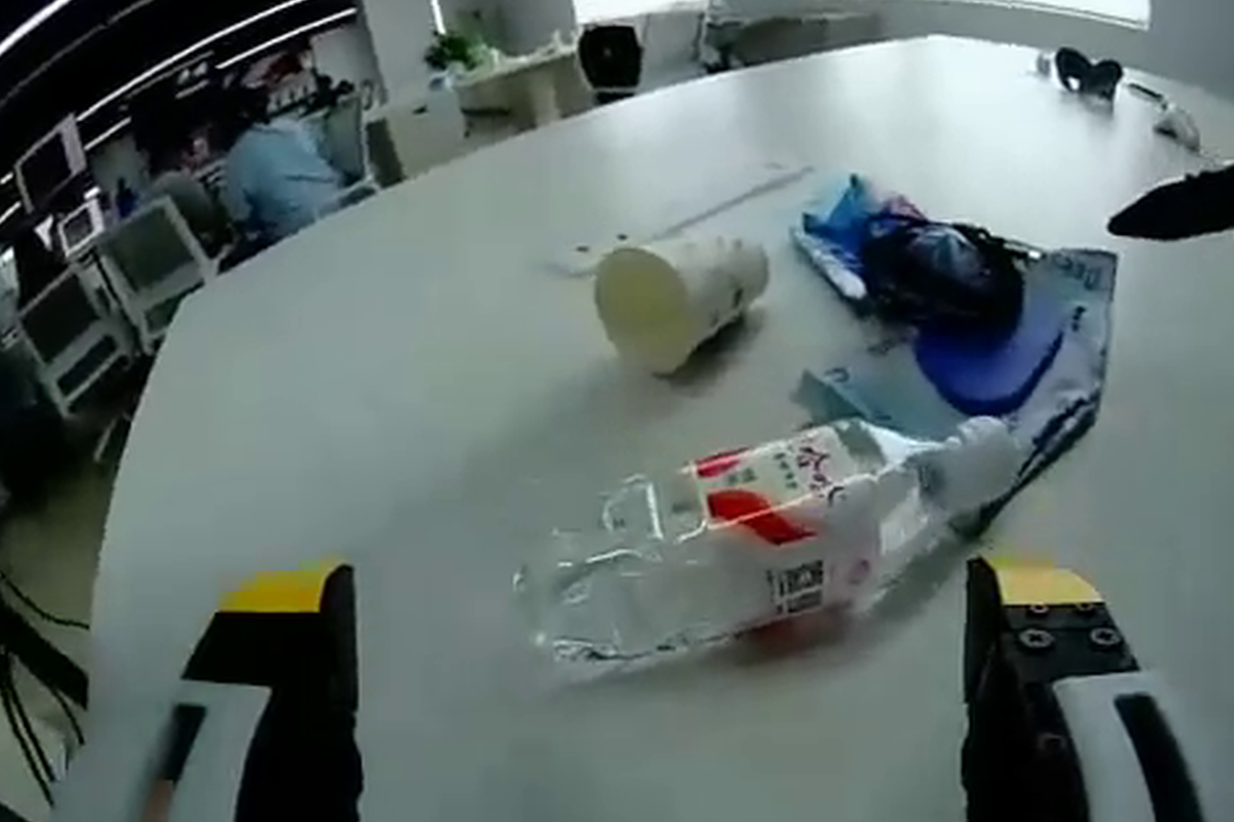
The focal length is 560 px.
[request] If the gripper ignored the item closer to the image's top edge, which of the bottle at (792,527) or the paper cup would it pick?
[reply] the bottle
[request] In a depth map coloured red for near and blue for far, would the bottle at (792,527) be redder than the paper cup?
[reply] yes
